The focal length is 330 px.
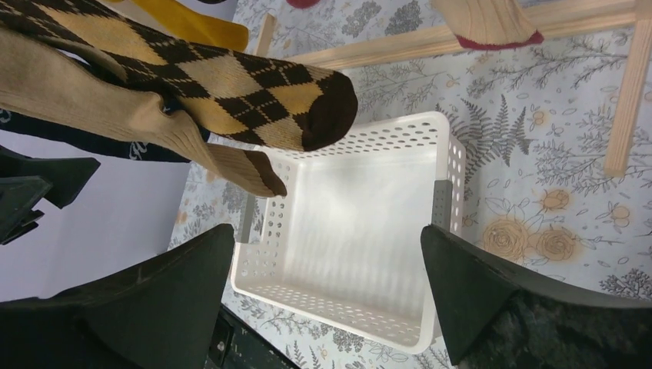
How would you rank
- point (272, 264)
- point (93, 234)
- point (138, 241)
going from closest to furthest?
1. point (272, 264)
2. point (93, 234)
3. point (138, 241)

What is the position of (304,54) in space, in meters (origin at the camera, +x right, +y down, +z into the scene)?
(-0.041, -0.224, 0.556)

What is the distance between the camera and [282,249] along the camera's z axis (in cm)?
50.7

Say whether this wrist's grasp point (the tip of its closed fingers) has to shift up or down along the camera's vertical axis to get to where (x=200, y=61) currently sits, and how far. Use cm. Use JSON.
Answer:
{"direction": "up", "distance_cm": 9.5}

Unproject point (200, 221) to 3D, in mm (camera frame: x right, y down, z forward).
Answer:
(-282, 73, 726)

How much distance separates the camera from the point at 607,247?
26.2cm

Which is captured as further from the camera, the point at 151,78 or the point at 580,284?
the point at 580,284

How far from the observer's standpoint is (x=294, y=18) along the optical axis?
0.644m

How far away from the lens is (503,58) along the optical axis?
0.350 m

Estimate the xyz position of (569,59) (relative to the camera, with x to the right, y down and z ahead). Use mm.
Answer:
(225, -121, 308)

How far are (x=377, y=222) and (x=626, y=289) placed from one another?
0.235 m

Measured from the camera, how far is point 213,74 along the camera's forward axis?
0.211 metres

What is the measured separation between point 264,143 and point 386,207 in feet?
0.645

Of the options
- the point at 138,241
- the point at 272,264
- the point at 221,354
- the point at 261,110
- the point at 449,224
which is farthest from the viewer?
the point at 138,241

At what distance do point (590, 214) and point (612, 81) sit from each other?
11.7 cm

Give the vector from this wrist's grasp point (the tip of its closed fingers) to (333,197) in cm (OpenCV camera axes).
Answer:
(0.7, -0.6, 32.1)

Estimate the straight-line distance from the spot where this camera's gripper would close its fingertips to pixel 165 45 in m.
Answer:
0.137

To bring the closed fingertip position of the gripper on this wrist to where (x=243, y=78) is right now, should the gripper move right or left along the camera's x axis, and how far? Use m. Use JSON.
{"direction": "left", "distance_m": 0.055}

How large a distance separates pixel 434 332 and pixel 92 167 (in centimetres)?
40.3

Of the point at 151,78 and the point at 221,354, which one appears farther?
the point at 221,354

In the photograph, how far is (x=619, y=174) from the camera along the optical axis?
26.3 cm

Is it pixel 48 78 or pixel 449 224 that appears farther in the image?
pixel 449 224

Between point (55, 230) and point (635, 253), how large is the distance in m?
0.925

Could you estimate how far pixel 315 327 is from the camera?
1.467 ft

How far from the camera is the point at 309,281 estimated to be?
0.467m

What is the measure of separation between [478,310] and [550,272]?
0.808ft

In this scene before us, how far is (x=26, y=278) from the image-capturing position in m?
0.673
